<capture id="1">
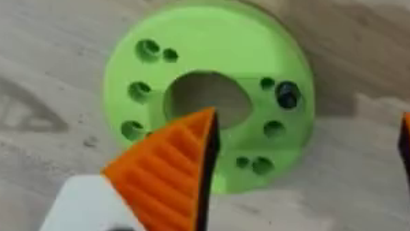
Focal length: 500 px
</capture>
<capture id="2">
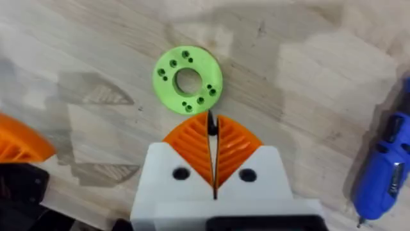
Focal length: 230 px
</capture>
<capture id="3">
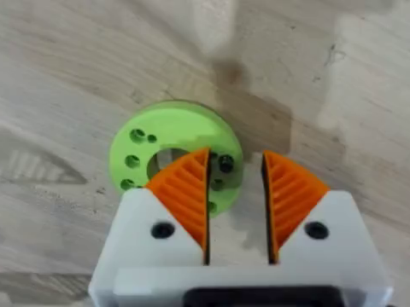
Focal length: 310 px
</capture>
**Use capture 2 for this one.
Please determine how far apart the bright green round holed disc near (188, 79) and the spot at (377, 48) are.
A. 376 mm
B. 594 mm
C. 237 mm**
C

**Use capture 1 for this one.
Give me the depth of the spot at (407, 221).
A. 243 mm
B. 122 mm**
A

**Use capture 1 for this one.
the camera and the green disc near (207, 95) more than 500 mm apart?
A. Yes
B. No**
B

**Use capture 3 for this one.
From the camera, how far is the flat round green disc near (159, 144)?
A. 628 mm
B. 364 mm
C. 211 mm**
C

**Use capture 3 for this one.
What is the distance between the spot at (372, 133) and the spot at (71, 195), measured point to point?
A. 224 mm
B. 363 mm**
A

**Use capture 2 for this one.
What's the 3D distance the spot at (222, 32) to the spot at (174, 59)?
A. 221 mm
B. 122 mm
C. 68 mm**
C

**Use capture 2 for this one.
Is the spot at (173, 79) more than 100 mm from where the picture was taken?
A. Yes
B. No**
A

